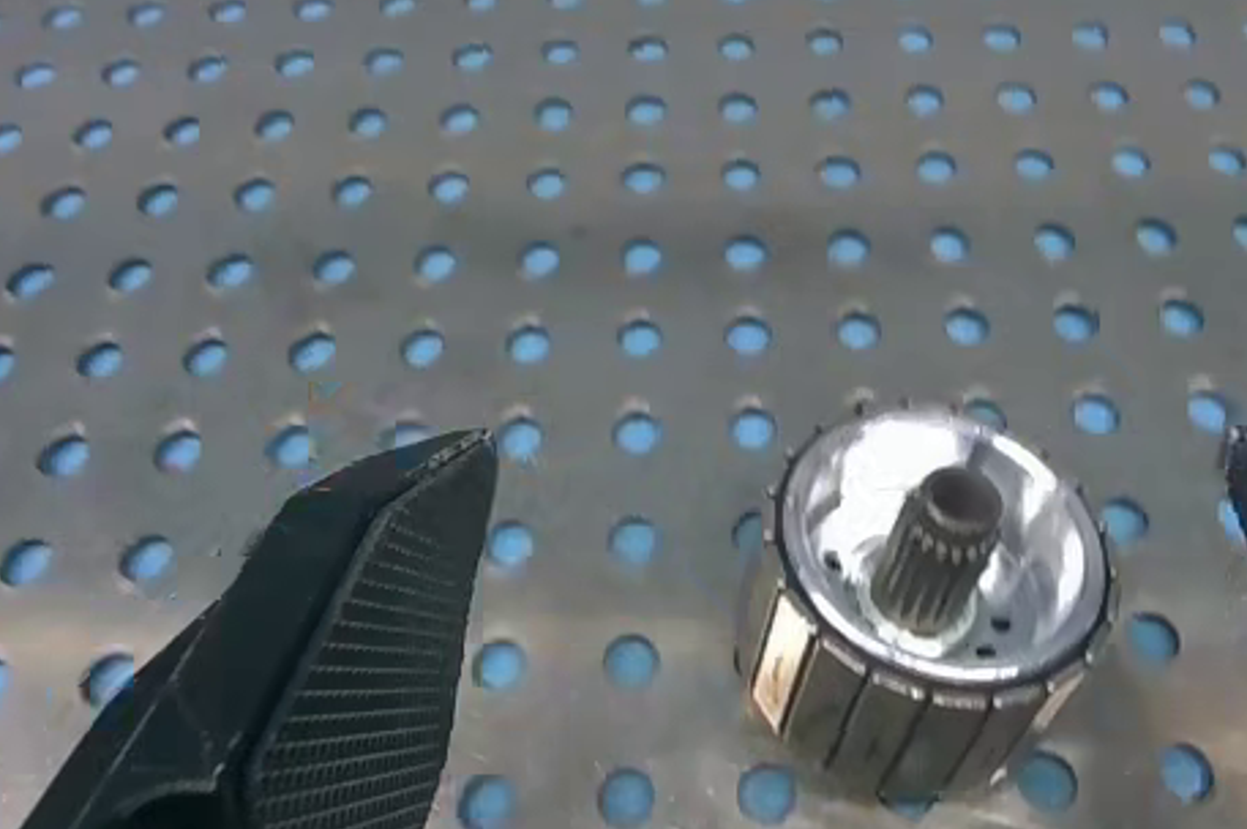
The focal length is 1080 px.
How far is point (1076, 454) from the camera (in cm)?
17.5
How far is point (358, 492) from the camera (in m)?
0.08
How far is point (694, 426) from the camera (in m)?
0.18
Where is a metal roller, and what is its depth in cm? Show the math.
Position in the image: (929, 584)
Endpoints: (770, 496), (1057, 705)
Span in the image = √((1057 − 770)² + (705 − 496)²) = 355 px
Actual span ≈ 4.1 cm
Depth = focal length × actual span / span in the image = 1080 × 4.1 / 355 = 12.5 cm
